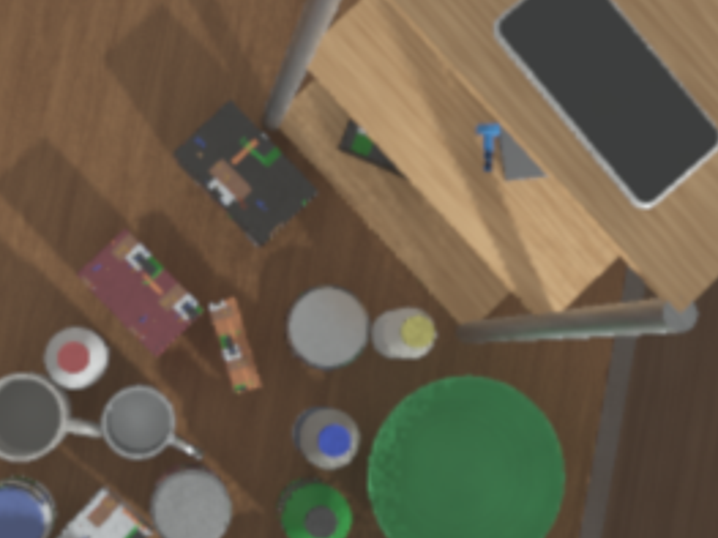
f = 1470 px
Input: What depth would a depth sensor at the camera report for the jar at (9, 520) (feet)? Write numbers in words.
Output: Four feet.
Input: Check if the spot at (629, 402) is closer to camera than the can at (189, 506). True or false?
Output: False.
Input: What depth does the camera see the bottle at (326, 435) at (feet)? Write numbers in words.
Output: Four feet.
Input: What's the distance to the spot at (263, 140) from the camera position (feet)? Write numbers in words.
Output: Five feet.
